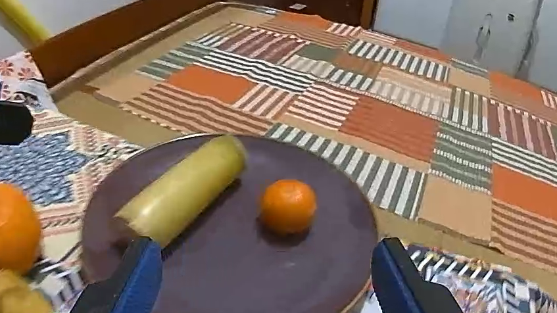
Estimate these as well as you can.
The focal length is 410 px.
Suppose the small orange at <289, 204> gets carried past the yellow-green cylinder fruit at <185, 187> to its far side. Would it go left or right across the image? left
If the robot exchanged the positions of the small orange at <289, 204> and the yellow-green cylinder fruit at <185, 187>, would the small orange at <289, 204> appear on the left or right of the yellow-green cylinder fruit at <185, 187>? left
